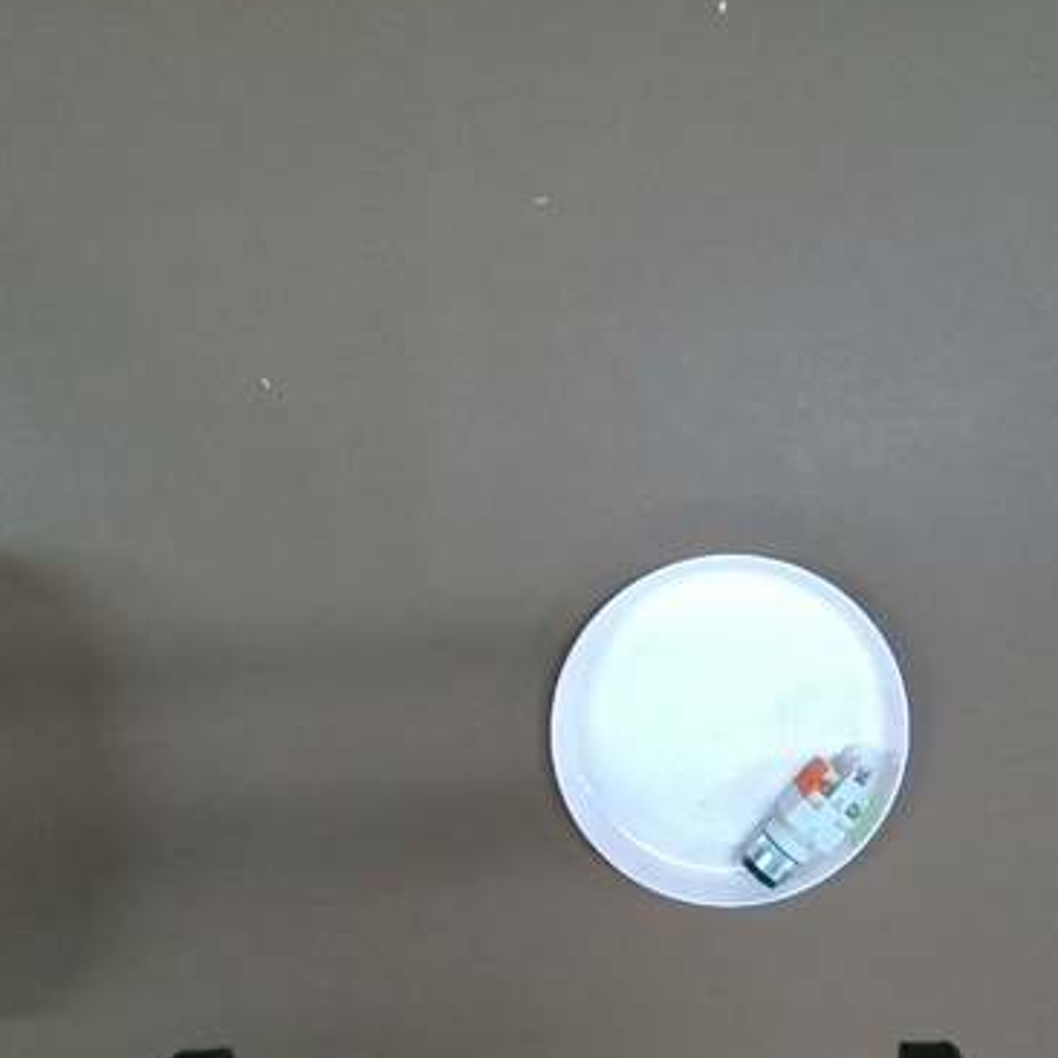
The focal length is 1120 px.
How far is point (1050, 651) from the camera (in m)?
0.587
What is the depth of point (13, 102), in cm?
55.3
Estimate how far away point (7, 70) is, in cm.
55.1
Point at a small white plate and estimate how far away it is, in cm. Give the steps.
Location: (729, 669)
Edges: (553, 731), (909, 731)
Apparent size = 909 - 553 = 356 px
Real size ≈ 18.4 cm
Depth = focal length × real size / apparent size = 1120 × 18.4 / 356 = 57.9 cm
